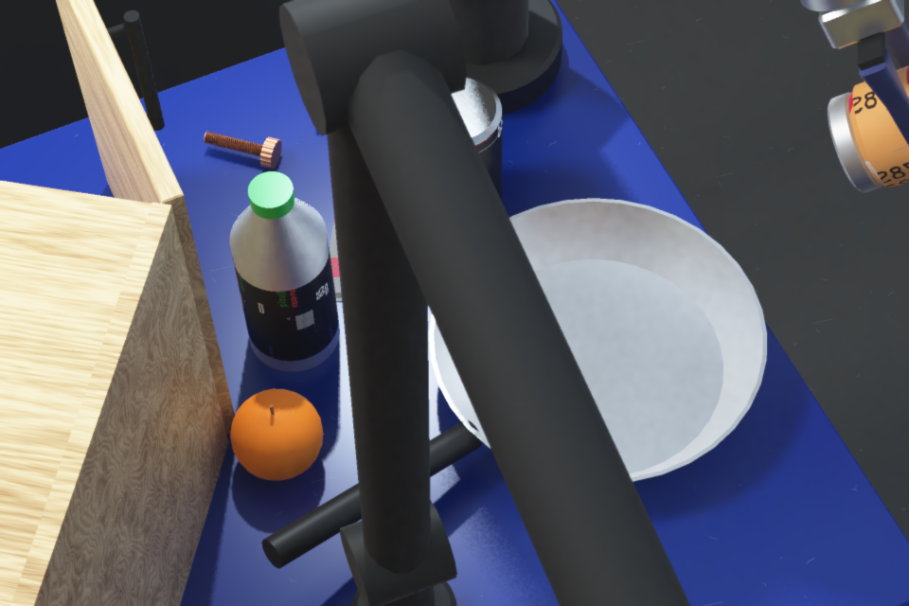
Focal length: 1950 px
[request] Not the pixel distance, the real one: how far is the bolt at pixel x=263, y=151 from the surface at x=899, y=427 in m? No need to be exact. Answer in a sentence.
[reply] The distance from the bolt at pixel x=263, y=151 to the surface at x=899, y=427 is 1.2 metres.
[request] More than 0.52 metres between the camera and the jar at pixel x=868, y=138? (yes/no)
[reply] yes
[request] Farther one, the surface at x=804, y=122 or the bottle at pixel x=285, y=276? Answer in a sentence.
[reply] Of the pair the surface at x=804, y=122 and the bottle at pixel x=285, y=276, the one farther out is the surface at x=804, y=122.
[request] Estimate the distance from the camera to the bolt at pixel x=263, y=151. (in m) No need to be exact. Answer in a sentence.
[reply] In camera coordinates, the bolt at pixel x=263, y=151 has a depth of 1.5 metres.
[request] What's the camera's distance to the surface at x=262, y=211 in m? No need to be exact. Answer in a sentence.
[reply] In this image, the depth of the surface at x=262, y=211 is roughly 1.3 metres.
